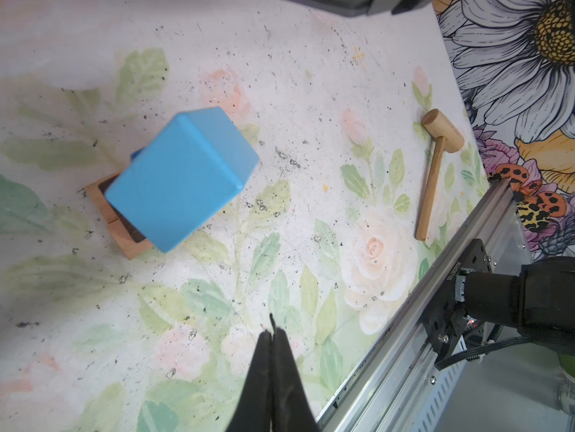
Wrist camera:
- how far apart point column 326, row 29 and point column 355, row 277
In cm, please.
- From point column 326, row 29 to point column 355, row 277 it is 26.7 cm.
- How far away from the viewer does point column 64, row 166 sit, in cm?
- Point column 64, row 166 lies at roughly 14.2 cm from the camera.
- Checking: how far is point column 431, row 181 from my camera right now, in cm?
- The depth of point column 431, row 181 is 35.5 cm.
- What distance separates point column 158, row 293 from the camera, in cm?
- In camera coordinates, point column 158, row 293 has a depth of 16.6 cm.
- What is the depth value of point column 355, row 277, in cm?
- The camera sees point column 355, row 277 at a depth of 27.3 cm.
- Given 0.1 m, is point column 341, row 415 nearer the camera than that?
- Nope
